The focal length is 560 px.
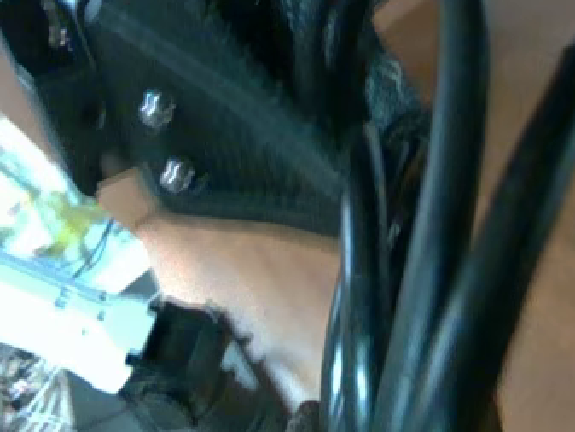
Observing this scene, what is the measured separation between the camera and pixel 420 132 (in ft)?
0.41

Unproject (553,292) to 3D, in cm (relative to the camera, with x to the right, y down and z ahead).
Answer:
(24.1, 7.0, 47.2)

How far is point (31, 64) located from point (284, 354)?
0.50 metres

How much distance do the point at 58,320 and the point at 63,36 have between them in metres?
0.33

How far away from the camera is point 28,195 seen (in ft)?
7.98

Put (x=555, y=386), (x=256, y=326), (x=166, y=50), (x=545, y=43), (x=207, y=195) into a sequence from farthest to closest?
(x=545, y=43) > (x=256, y=326) > (x=555, y=386) > (x=207, y=195) > (x=166, y=50)

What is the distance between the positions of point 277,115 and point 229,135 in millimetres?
16

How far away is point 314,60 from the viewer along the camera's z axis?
126 millimetres

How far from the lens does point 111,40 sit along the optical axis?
13.4cm

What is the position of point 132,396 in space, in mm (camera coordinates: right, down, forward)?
(-117, 140, 445)

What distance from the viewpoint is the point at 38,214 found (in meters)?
2.47

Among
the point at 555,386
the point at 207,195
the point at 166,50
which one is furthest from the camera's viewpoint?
the point at 555,386

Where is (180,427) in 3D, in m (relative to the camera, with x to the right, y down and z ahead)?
(-0.085, 0.172, 0.461)

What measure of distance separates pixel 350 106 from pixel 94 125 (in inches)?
2.96

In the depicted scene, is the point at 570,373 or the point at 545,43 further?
the point at 545,43

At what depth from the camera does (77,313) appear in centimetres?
43.7

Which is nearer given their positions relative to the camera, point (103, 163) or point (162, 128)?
point (162, 128)

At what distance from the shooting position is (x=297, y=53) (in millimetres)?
129

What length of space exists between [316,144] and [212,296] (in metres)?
0.65

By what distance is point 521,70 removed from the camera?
72.7 centimetres

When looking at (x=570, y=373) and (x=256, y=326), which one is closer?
(x=570, y=373)

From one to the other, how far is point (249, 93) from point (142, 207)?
3.038ft

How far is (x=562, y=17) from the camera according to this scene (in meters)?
0.76
